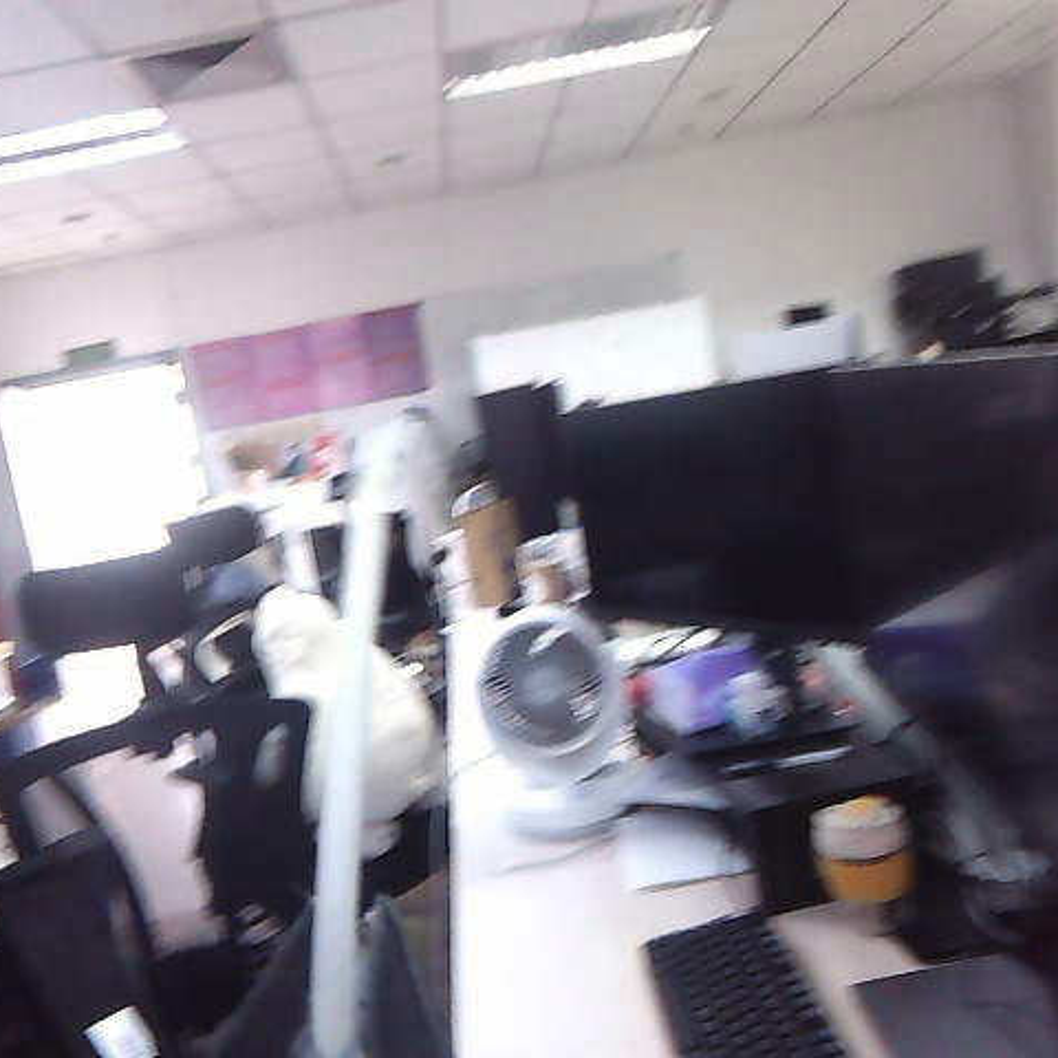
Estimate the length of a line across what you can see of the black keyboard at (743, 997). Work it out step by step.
True span ~ 12.9 cm
Endpoints: (669, 1019), (803, 981)
Span in pixels = sqrt((803 - 669)**2 + (1019 - 981)**2) = 139 px
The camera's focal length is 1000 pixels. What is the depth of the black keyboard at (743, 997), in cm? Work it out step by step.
Depth = focal length * true span / span in pixels = 1000 * 12.9 / 139 = 92.8 cm
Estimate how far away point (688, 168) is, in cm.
705.1
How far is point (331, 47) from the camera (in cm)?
404.1
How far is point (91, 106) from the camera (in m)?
4.14
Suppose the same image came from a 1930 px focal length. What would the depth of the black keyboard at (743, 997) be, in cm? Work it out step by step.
Depth = focal length * true span / span in pixels = 1930 * 12.9 / 139 = 179.1 cm
